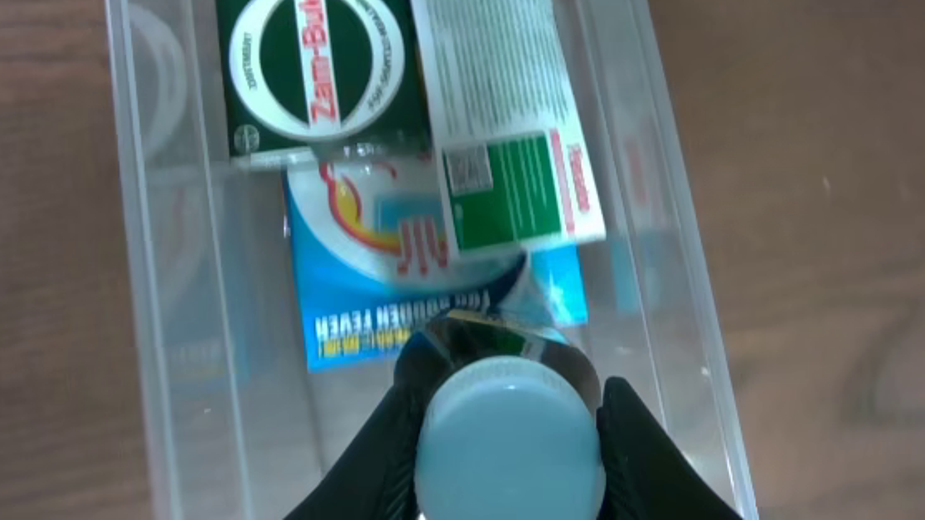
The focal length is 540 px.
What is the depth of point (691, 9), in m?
0.252
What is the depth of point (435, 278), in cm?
19.0
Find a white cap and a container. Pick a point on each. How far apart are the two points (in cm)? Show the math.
White cap: at (510, 467), depth ≈ 7.4 cm
Container: at (254, 421), depth ≈ 20.9 cm
Gap across the image ≈ 10.5 cm
Depth gap = 20.9 − 7.4 = 13.5 cm
Straight-line distance = √(gap across the image² + depth gap²) = √(10.5² + 13.5²) = 17.1 cm
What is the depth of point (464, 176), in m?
0.172
